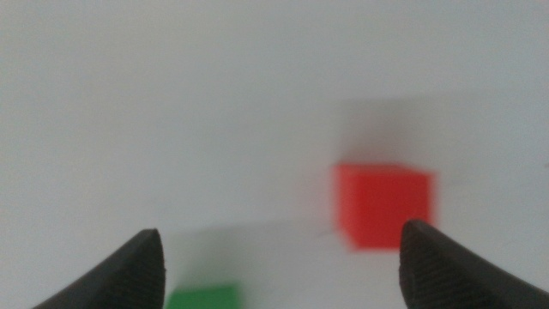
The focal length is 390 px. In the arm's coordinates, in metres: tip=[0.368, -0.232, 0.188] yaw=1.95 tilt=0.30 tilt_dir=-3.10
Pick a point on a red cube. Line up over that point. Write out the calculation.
Red cube: pixel (383, 190)
Spot straight below the gripper: (258, 182)
Error right in the picture ≈ 0.064 m
Error up in the picture ≈ 0.003 m
Picture right, in the arm's axes = (cos(yaw), sin(yaw)) = (cos(1.95), sin(1.95)) = (-0.370, 0.929)
Picture up, in the arm's axes = (-sin(yaw), cos(yaw)) = (-0.929, -0.370)
Move = error right × picture right + error up × picture up = 0.064 × (-0.370, 0.929) + 0.003 × (-0.929, -0.370) = (-0.026, 0.058) m
New position = tip + move = (0.368, -0.232) + (-0.026, 0.058) = (0.342, -0.174) m
Distance to move = √((-0.026)² + 0.058²) = 0.064 m
Lined up before the move (within 0.02 m)? 0.064 ≥ 0.02, so no
